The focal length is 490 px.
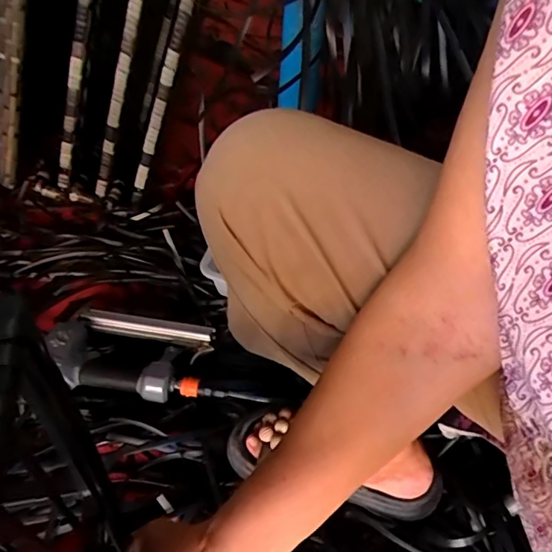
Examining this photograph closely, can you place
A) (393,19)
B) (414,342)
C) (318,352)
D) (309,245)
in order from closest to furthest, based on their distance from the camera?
1. (414,342)
2. (309,245)
3. (318,352)
4. (393,19)

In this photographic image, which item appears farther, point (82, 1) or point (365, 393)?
point (82, 1)

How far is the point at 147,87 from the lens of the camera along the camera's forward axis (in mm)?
1026

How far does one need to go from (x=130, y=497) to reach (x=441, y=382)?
0.48 meters

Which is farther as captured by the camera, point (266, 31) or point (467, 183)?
point (266, 31)

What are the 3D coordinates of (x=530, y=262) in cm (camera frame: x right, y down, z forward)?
(10.6, -0.6, 20.5)

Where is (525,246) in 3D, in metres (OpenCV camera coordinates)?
(0.104, -0.012, 0.206)

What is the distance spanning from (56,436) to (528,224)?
10.09 inches

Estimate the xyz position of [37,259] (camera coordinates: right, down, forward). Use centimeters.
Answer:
(-42.6, -2.9, 88.1)

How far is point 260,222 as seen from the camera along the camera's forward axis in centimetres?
36.5

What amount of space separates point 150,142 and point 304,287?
0.56 metres

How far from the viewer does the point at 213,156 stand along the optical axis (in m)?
0.39

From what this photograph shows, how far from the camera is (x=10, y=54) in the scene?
79.3 centimetres

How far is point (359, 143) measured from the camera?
1.241 feet

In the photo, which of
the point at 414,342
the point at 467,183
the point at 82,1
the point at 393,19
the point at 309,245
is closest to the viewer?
the point at 467,183

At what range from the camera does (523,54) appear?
18.8 centimetres

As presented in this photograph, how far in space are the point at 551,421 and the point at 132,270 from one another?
0.78 metres

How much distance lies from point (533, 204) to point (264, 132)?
0.23m

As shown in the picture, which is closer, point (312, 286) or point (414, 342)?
point (414, 342)

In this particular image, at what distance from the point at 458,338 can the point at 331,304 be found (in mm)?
104

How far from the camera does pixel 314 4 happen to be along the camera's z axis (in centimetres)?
53.0

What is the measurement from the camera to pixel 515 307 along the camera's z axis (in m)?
0.21

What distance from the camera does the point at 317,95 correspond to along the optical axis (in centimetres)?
56.7
